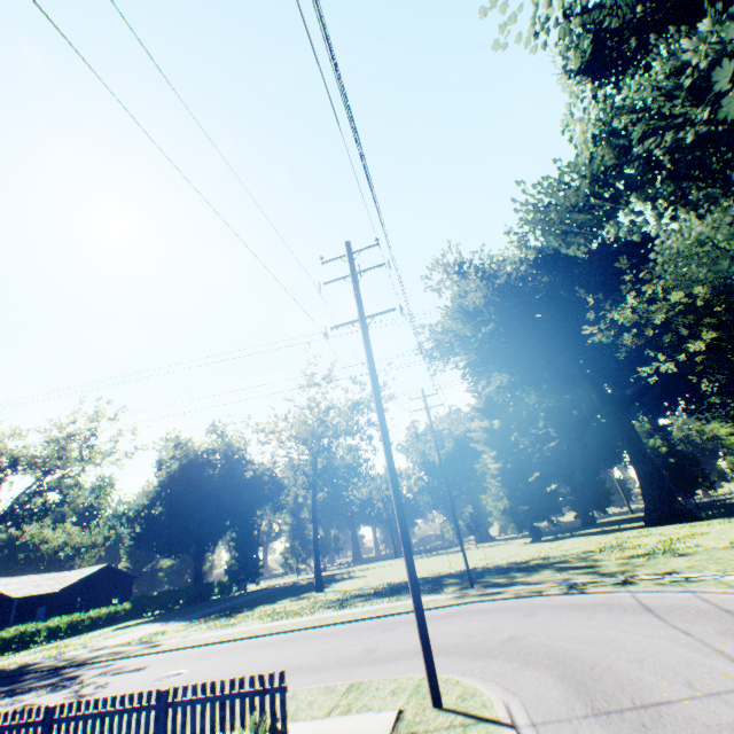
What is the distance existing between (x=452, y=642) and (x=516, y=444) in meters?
46.6

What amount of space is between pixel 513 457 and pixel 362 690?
49.0 meters

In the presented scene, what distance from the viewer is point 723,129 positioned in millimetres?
13227

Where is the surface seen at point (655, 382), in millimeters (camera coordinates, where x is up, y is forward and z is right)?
(-1568, 37156, 29202)

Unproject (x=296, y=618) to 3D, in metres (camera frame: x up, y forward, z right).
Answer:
(-14.18, 20.67, -3.97)

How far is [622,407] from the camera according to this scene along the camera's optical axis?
1592 inches

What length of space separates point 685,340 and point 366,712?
2834 centimetres

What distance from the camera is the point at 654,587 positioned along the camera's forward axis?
41.7ft

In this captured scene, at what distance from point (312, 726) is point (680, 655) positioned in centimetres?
749

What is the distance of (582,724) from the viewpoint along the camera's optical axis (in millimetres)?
5754

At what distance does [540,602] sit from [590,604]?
6.94ft

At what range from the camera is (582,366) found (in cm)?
3825

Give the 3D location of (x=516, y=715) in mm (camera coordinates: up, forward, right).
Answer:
(-6024, 6352, 2590)

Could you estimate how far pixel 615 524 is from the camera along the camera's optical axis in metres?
51.0

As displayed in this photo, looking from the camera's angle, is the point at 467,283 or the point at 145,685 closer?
the point at 145,685

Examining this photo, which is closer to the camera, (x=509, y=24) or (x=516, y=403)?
(x=509, y=24)

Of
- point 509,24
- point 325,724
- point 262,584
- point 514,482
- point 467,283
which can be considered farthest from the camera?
point 262,584

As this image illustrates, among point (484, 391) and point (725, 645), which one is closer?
point (725, 645)

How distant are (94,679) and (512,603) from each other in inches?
693

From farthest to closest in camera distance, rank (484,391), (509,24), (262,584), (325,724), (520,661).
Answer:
1. (262,584)
2. (484,391)
3. (509,24)
4. (520,661)
5. (325,724)

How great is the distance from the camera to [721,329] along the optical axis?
21766 millimetres

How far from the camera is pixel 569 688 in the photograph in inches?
272

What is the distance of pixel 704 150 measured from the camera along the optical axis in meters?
13.3
